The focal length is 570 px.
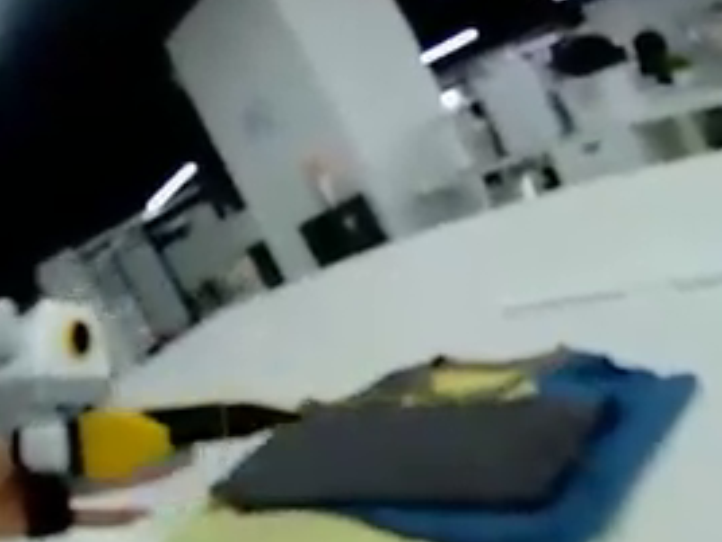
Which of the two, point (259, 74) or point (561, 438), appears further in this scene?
point (259, 74)

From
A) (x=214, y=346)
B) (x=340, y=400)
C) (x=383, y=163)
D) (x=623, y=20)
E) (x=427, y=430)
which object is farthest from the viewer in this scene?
(x=623, y=20)

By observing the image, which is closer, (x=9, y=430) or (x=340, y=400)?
(x=9, y=430)

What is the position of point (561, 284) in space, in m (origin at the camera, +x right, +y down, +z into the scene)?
(0.200, 0.009, 0.544)

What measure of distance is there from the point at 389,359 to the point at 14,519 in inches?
15.19

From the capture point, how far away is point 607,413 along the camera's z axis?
0.283 meters

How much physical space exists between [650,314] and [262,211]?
10.600 feet

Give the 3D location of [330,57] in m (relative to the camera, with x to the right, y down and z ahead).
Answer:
(-0.190, -1.194, 2.989)

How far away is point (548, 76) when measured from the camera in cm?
242.6

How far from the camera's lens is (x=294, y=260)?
11.345ft

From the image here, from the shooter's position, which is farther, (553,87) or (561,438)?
(553,87)

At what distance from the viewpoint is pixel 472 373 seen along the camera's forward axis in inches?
16.84

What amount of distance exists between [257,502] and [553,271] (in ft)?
1.312

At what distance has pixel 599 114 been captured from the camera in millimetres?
2263

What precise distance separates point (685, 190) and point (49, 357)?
758 millimetres

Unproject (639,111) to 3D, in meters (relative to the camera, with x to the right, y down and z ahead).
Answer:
(1.183, -0.766, 2.229)

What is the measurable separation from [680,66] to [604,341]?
5.195 meters

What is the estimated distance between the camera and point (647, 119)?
7.116 feet

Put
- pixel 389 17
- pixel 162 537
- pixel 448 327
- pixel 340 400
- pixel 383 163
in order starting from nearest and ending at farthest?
pixel 162 537
pixel 340 400
pixel 448 327
pixel 383 163
pixel 389 17

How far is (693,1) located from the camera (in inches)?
186.48

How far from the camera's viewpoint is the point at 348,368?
0.610 metres

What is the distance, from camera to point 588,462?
0.248m

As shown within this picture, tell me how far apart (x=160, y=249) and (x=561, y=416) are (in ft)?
20.463
